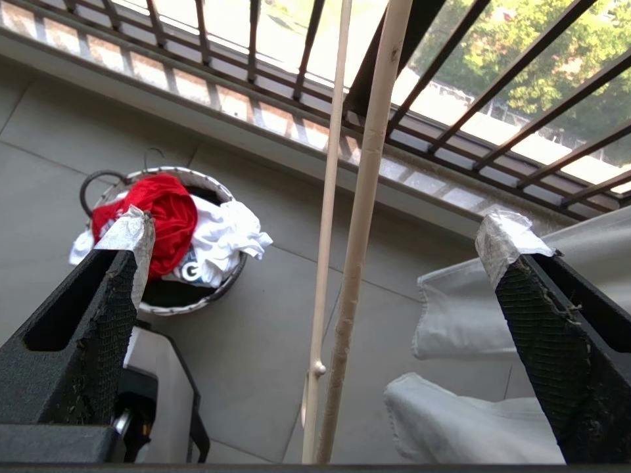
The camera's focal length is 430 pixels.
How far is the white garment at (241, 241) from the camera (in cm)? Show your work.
Physical size ≈ 18.3 cm
Edges: (192, 240), (272, 242)
Apparent size = √((272 - 192)² + (242 - 240)²) = 80 px
Depth = focal length · physical size / apparent size = 430 · 18.3 / 80 = 98.4 cm
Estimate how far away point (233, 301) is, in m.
1.292
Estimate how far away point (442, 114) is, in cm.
101.1
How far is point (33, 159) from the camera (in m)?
1.336
